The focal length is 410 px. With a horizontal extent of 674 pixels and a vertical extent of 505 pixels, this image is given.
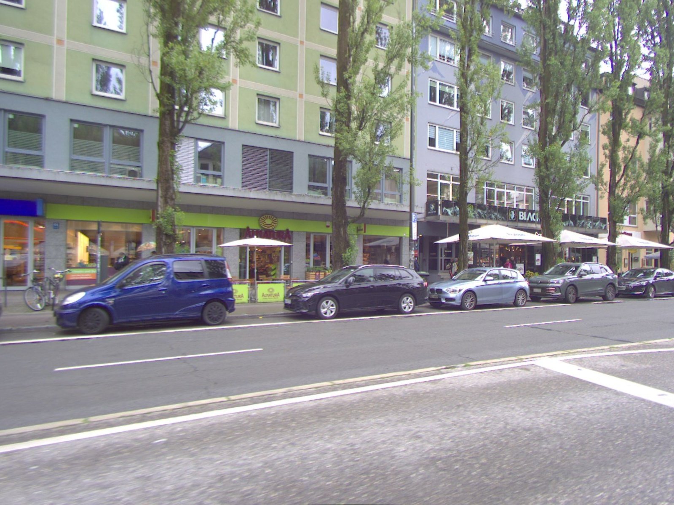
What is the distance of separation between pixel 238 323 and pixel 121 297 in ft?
8.44

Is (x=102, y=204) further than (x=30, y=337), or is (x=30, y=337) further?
(x=102, y=204)

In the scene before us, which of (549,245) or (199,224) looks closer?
(199,224)

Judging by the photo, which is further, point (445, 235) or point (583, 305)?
point (445, 235)

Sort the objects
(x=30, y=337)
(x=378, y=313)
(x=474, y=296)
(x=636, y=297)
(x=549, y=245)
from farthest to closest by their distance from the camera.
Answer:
(x=549, y=245) > (x=636, y=297) > (x=474, y=296) > (x=378, y=313) > (x=30, y=337)

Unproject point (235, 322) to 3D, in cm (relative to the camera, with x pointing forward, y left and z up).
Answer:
(1021, 246, -163)

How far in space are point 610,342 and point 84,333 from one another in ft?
32.8

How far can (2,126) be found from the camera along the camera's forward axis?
1728 cm

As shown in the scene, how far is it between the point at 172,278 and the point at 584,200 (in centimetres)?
3650

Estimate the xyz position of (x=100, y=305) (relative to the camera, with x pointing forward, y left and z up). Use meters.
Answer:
(9.32, 5.17, -1.13)

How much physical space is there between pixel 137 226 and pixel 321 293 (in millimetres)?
12403

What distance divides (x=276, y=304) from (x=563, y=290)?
1145cm

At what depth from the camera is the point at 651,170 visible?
26.8m

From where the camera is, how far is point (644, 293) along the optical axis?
62.3 ft

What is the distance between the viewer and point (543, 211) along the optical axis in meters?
24.2

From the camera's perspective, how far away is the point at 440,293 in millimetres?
13857

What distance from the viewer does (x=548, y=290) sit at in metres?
16.4

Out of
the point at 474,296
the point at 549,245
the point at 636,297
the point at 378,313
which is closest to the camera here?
the point at 378,313

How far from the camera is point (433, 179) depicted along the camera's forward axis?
3122cm

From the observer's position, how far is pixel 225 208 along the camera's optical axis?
21.1 metres

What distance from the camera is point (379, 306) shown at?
13.6 metres

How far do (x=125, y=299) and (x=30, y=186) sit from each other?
11.5 m

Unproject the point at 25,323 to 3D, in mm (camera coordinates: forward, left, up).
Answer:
(9989, 7276, -1595)
